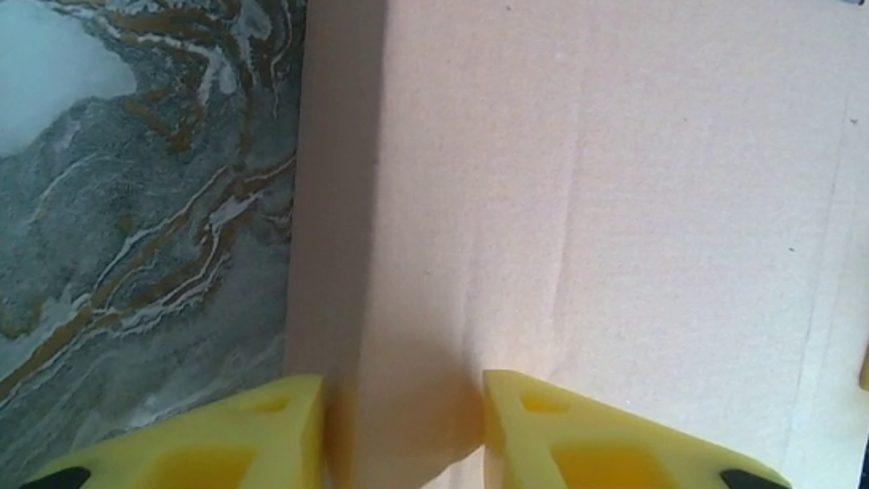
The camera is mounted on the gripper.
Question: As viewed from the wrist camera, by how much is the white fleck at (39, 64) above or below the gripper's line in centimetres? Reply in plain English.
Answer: Go 5.0cm up.

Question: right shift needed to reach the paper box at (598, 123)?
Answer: yes

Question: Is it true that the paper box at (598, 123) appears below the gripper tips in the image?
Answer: No.

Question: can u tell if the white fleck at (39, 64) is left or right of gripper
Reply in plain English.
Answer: I'm going with left.

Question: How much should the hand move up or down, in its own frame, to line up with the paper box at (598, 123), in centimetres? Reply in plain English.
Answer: The gripper should go 3.6cm up.

